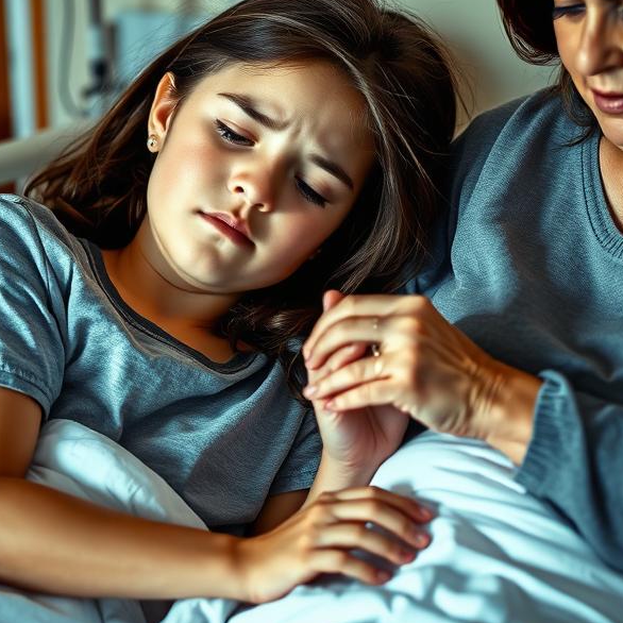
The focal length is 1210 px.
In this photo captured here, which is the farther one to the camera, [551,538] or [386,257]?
[386,257]

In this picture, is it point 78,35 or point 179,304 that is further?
point 78,35

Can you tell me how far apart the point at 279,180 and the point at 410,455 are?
0.32 m

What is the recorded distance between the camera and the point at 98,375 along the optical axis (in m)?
1.25

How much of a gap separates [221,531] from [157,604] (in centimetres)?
14

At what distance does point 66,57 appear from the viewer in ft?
7.66

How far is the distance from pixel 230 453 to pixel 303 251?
9.1 inches

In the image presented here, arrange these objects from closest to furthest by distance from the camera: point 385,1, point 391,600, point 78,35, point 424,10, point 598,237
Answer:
point 391,600, point 598,237, point 385,1, point 424,10, point 78,35

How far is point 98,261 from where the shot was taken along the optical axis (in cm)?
133

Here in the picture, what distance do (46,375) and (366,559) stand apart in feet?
1.17

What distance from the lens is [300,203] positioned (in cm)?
130

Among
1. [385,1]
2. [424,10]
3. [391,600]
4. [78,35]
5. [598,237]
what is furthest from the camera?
[78,35]

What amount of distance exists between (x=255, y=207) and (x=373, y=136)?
6.7 inches

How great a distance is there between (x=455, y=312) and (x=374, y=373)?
0.19 meters

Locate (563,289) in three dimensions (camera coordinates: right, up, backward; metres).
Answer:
(0.25, 0.02, -1.21)

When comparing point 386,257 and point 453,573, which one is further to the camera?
point 386,257

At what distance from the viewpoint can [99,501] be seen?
1130mm

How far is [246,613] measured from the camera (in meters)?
1.09

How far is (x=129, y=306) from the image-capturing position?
132 centimetres

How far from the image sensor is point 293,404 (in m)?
1.37

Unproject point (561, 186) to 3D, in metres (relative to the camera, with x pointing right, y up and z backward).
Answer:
(0.27, 0.13, -1.29)

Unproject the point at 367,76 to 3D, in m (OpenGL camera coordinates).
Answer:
(0.06, 0.26, -1.32)

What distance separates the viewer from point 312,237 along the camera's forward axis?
1.32 m
